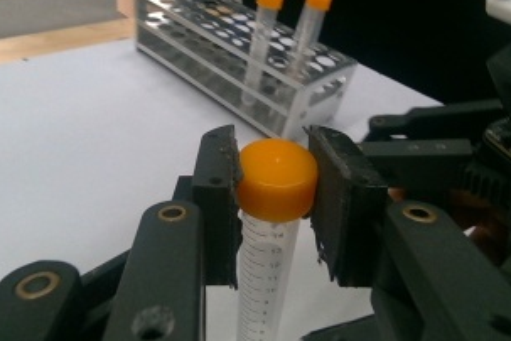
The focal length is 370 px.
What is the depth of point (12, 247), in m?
0.234
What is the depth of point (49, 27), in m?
1.930
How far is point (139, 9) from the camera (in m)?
0.430
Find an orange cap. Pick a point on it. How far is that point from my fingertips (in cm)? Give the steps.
Where the fingertips would meet: pixel (266, 158), depth ≈ 11.2 cm
Orange cap: pixel (277, 184), depth ≈ 8.6 cm
Ahead = object depth − fingertip depth = 8.6 − 11.2 = -2.6 cm
Right of the fingertips ≈ 0.0 cm
Down from the fingertips ≈ 0.6 cm
Straight-line distance = √(ahead² + right² + down²) = √((-2.6)² + 0.0² + 0.6²) = 2.7 cm
